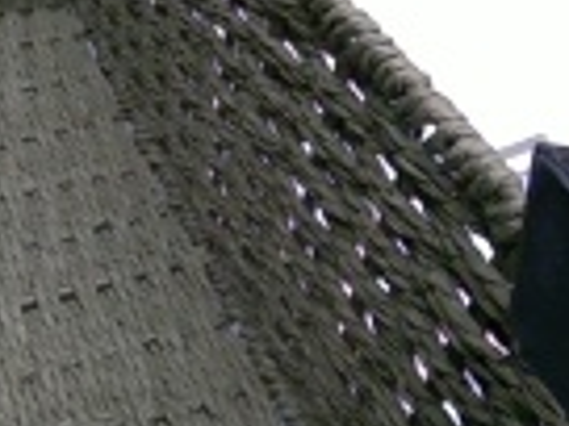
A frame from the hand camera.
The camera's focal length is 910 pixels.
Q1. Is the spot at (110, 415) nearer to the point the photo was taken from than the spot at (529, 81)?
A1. yep

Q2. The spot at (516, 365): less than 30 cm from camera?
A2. yep

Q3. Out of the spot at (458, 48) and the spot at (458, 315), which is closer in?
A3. spot at (458, 315)

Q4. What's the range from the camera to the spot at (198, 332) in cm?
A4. 25.9

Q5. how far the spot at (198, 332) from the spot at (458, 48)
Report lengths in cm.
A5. 18.7

